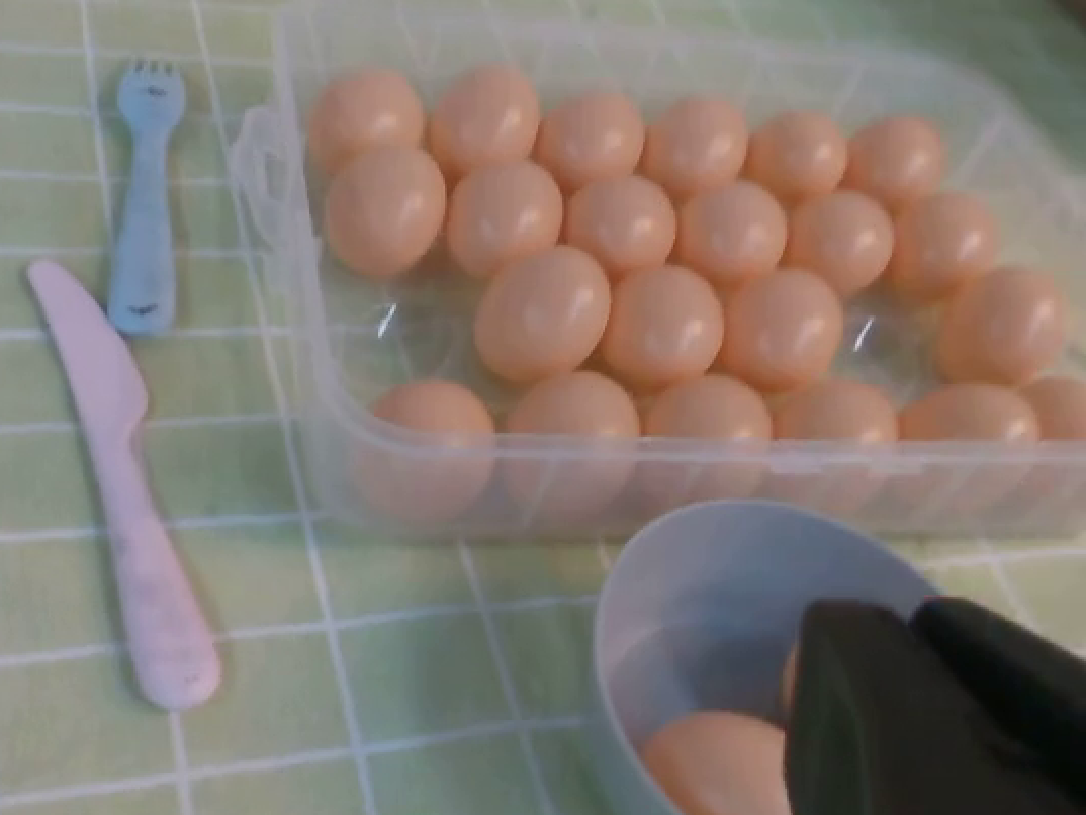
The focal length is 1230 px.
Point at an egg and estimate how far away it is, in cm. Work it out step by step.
Position in the image: (545, 306)
Endpoints: (474, 337), (609, 293)
Apparent span = sqrt((609 - 474)^2 + (337 - 293)^2) = 142 px
Real span ≈ 4.8 cm
Depth = focal length * real span / apparent span = 1230 * 4.8 / 142 = 41.6 cm
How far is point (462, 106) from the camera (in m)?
0.470
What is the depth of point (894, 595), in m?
0.369
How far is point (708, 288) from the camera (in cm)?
43.2
